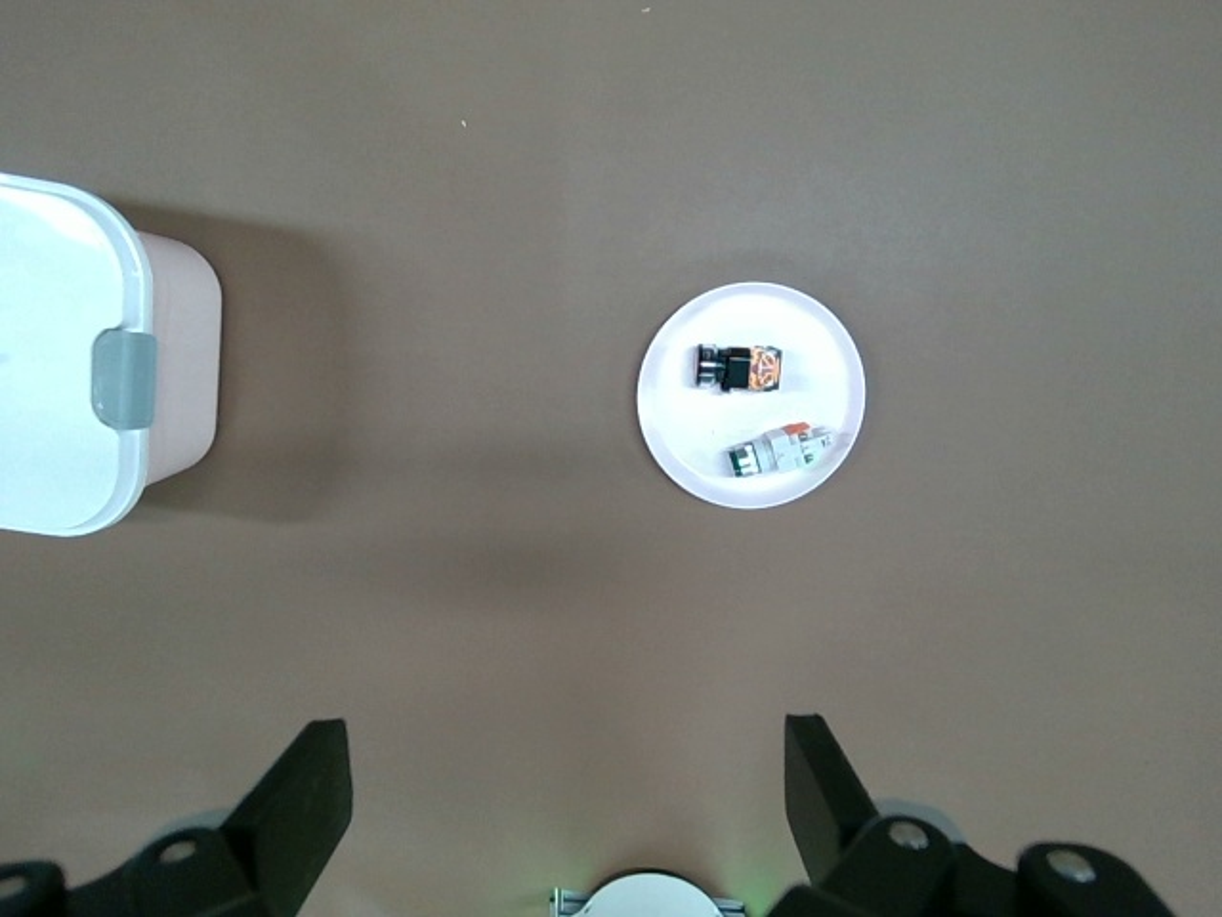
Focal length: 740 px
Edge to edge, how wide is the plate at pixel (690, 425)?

Around 184 millimeters

